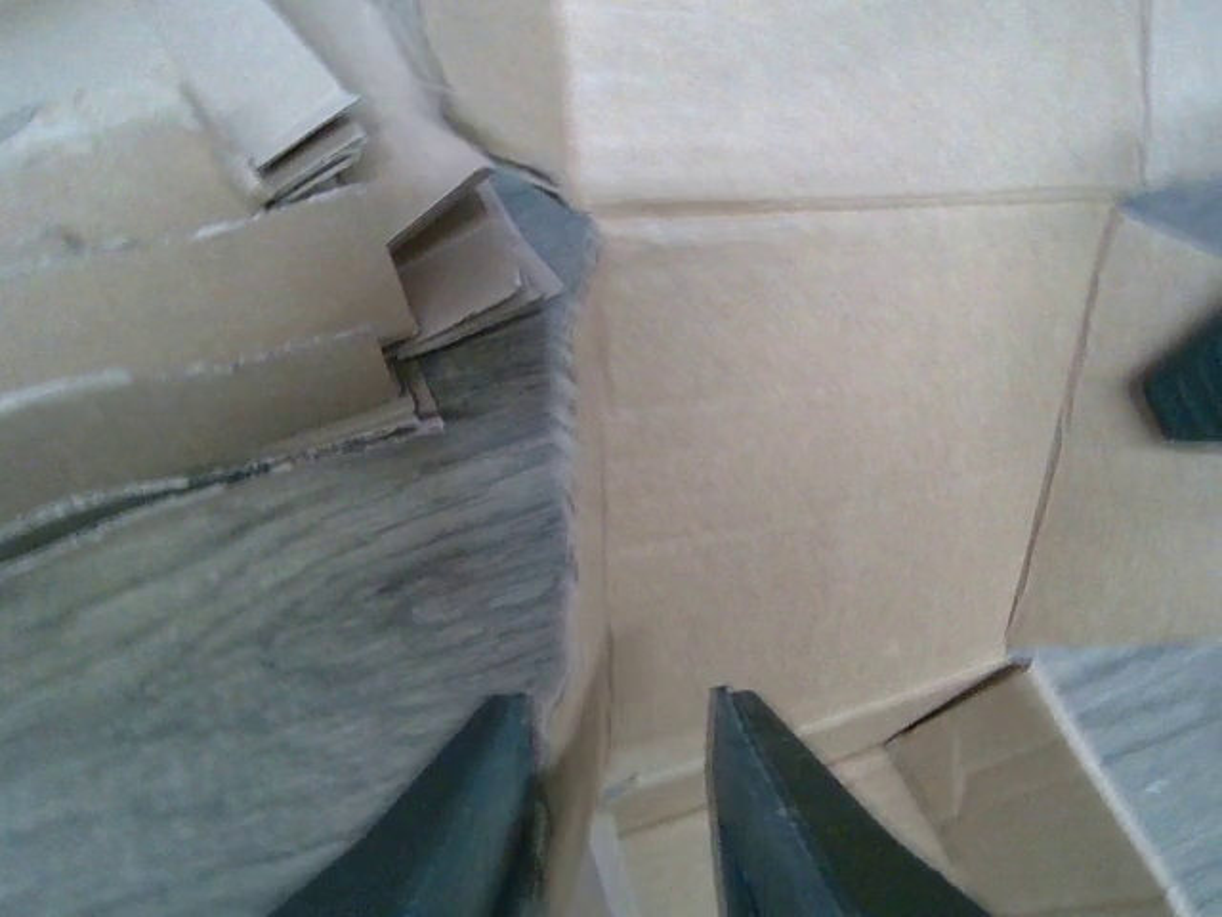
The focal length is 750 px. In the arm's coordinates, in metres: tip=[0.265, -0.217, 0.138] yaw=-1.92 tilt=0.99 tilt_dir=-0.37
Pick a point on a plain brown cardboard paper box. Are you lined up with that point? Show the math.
Plain brown cardboard paper box: at (850, 205)
Going straight down, the gripper lands at: (610, 838)
Error right in the picture ≈ 0.031 m
Error up in the picture ≈ 0.064 m
Picture right, in the arm's axes = (cos(yaw), sin(yaw)) = (cos(-1.92), sin(-1.92)) = (-0.342, -0.940)
Picture up, in the arm's axes = (-sin(yaw), cos(yaw)) = (0.940, -0.342)
Move = error right × picture right + error up × picture up = 0.031 × (-0.342, -0.940) + 0.064 × (0.940, -0.342) = (0.050, -0.051) m
Goal = tip + move = (0.265, -0.217) + (0.050, -0.051) = (0.315, -0.268) m
Length of the move = √(0.050² + (-0.051)²) = 0.071 m
Lined up (within 0.02 m)? 0.071 ≥ 0.02, so no
